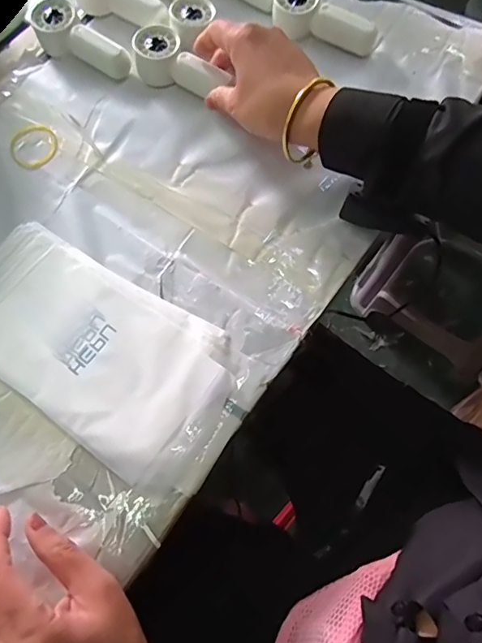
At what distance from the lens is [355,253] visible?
416mm

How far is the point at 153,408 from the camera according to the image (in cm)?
35.7

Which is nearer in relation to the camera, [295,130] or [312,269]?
[295,130]

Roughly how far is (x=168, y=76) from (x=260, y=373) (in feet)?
1.025

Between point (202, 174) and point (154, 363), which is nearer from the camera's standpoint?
point (154, 363)

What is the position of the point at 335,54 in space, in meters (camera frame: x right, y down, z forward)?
(0.099, -0.279, 0.501)

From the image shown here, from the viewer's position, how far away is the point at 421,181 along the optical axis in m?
0.325

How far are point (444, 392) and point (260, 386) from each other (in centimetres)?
86.5

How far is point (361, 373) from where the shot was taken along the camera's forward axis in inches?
23.02

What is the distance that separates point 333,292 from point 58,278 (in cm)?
23.3

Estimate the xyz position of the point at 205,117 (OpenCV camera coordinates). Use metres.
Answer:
(-0.035, -0.199, 0.464)

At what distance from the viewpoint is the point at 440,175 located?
31.5 cm

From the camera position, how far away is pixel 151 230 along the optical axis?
1.391ft

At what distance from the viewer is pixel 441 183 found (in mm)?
317

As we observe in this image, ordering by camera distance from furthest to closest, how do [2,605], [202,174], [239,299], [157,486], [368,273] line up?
[368,273]
[202,174]
[239,299]
[157,486]
[2,605]

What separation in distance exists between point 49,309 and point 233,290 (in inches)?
6.04

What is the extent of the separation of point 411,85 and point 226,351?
341mm

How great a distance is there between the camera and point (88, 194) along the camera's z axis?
17.24 inches

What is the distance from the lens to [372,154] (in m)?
0.341

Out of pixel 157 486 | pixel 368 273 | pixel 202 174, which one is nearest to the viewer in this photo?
pixel 157 486

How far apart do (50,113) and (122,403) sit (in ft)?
1.012

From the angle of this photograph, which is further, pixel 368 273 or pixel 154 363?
pixel 368 273

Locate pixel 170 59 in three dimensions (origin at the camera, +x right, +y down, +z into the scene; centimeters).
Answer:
(-6.8, -25.2, 45.9)
